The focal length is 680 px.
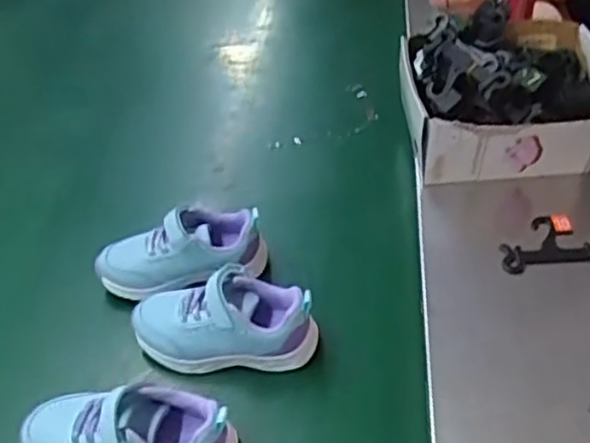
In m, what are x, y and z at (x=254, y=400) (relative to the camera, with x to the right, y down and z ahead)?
(-0.034, 0.154, 0.589)

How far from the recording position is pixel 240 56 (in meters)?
1.03

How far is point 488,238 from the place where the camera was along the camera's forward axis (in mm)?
735

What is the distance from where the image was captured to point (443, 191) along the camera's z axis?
737 mm

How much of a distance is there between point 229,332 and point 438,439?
0.631 ft

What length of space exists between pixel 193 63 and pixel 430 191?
482mm

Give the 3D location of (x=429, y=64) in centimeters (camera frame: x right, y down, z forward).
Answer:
(15.0, -17.5, 75.0)

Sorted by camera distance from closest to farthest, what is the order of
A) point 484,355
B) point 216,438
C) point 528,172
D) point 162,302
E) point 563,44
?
1. point 216,438
2. point 484,355
3. point 162,302
4. point 528,172
5. point 563,44

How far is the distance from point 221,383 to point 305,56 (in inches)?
27.81

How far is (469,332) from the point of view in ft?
1.89

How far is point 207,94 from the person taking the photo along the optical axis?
3.621 feet

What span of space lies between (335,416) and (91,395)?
0.662 ft

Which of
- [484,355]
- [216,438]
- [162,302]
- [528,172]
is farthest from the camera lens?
[528,172]

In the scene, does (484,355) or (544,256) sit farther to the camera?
(544,256)

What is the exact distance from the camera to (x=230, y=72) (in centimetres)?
102.5

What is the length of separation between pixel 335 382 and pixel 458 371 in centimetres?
11.8

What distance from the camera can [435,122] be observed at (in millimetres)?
680

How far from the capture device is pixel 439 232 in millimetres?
727

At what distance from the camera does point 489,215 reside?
74.0cm

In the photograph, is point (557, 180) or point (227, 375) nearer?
point (227, 375)

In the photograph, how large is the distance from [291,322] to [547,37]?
0.51m

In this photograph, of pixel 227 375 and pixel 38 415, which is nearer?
pixel 38 415

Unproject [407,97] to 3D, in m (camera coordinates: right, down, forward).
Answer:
(0.127, -0.140, 0.760)
